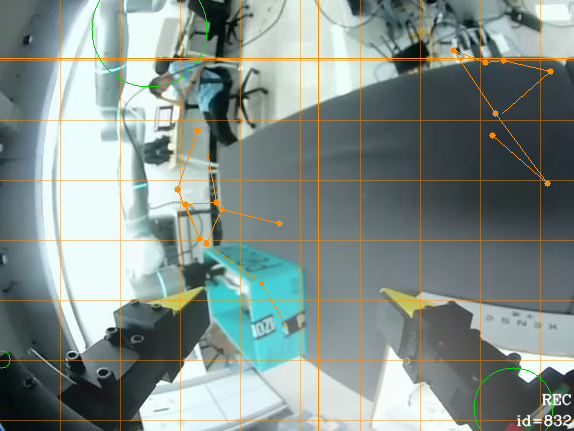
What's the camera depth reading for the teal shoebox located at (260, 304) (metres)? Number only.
0.53
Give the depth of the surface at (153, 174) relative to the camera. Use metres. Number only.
2.81
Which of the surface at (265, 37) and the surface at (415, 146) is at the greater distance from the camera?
surface at (265, 37)
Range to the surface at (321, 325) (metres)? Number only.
0.56
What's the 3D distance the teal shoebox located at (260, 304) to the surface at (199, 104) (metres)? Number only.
2.11
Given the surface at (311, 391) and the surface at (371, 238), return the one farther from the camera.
surface at (311, 391)
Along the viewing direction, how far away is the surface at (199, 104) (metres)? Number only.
2.01
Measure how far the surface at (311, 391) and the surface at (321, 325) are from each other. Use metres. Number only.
2.09
